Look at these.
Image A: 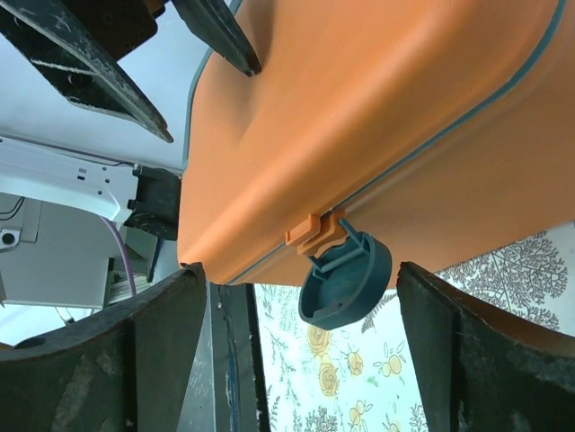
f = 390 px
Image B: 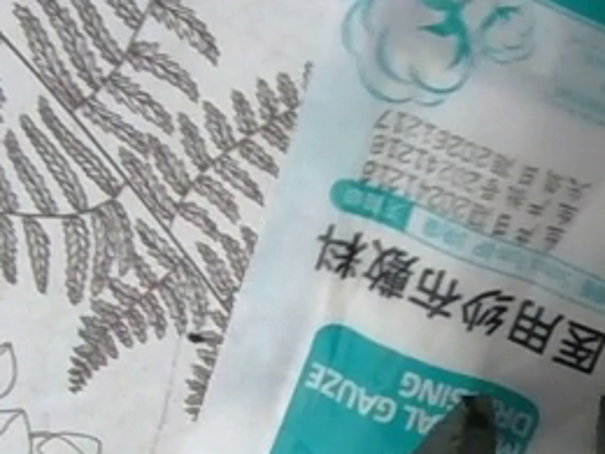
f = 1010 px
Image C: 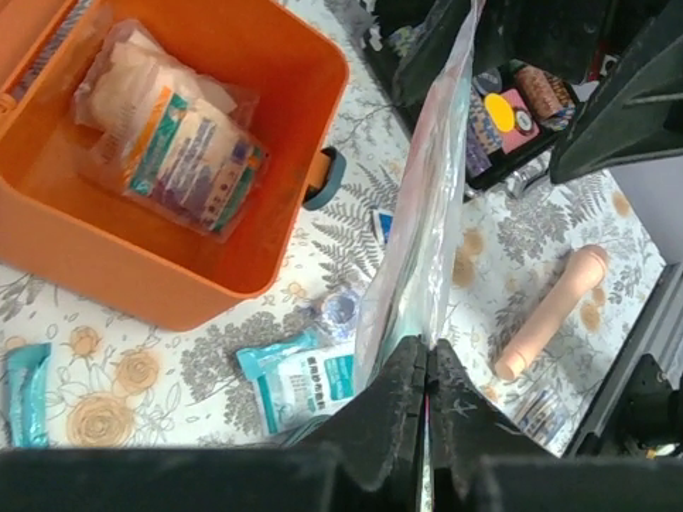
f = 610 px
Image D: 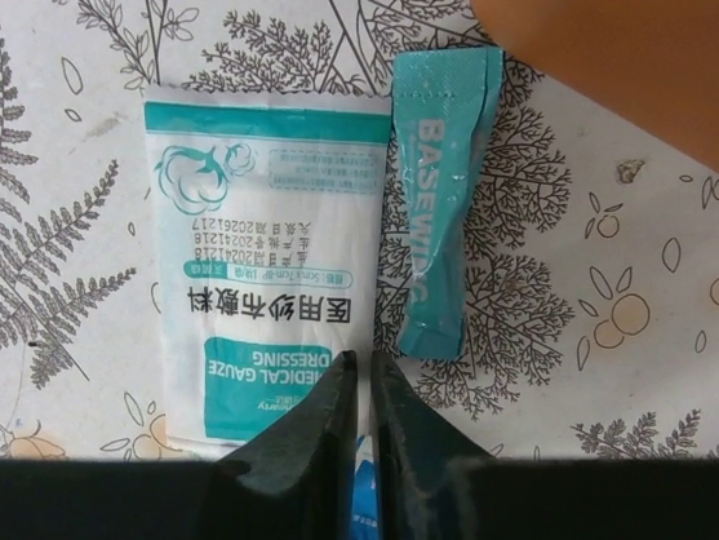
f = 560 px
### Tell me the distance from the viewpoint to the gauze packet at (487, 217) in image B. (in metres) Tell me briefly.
I'd say 0.142 m.

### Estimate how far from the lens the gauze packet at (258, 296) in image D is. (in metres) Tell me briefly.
Maybe 0.148 m.

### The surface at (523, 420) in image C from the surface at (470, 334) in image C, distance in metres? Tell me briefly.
The distance is about 0.109 m.

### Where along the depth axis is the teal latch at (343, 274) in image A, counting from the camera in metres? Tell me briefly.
The teal latch at (343, 274) in image A sits about 0.156 m away.

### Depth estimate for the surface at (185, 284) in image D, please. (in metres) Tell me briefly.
That's 0.150 m.

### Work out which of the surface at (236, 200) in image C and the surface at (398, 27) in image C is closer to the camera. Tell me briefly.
Looks like the surface at (236, 200) in image C.

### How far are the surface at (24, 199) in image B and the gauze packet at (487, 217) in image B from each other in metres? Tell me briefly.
They're about 0.067 m apart.

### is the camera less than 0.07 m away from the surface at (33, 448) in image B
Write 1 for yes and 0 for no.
0

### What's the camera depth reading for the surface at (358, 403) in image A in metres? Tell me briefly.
The surface at (358, 403) in image A sits about 0.295 m away.

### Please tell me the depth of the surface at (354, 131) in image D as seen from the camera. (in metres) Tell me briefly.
Its depth is about 0.136 m.

